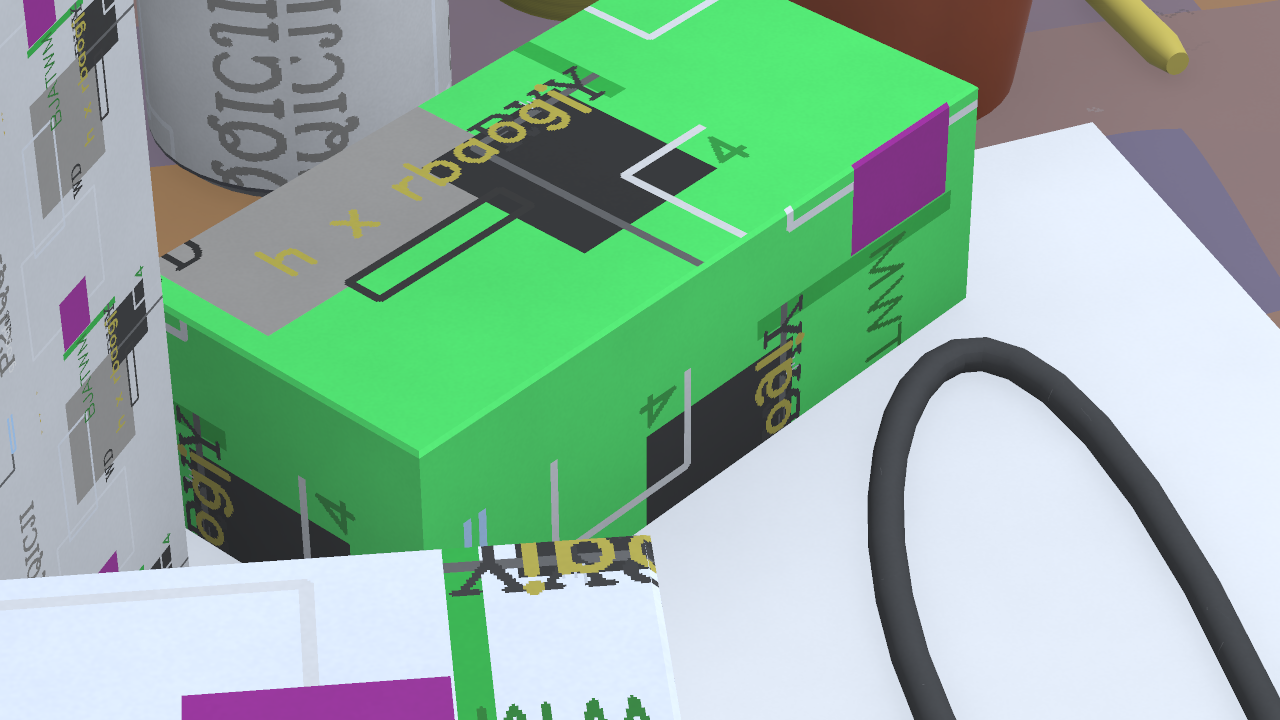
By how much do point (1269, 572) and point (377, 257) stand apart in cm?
17.4

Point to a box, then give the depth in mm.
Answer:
(566, 284), 687 mm

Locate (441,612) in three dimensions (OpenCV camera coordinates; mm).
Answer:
(-20, 26, 387)

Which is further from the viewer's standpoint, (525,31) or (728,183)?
(525,31)

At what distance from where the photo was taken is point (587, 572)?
39.2 centimetres

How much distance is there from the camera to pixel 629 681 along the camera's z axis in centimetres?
37.9

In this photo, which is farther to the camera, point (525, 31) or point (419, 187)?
point (525, 31)

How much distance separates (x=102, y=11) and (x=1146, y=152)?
29.6 centimetres

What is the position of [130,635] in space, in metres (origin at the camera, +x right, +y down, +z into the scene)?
(-0.052, 0.028, 0.384)

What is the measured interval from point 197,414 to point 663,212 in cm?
9.4

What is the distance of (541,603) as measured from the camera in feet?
1.273

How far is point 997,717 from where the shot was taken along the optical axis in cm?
67.2

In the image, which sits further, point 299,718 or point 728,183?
point 728,183

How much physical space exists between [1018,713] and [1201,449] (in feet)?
0.281

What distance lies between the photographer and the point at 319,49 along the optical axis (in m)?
0.780

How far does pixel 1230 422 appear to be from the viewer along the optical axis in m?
0.739

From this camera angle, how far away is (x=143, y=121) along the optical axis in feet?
2.025

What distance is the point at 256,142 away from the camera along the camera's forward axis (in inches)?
31.24
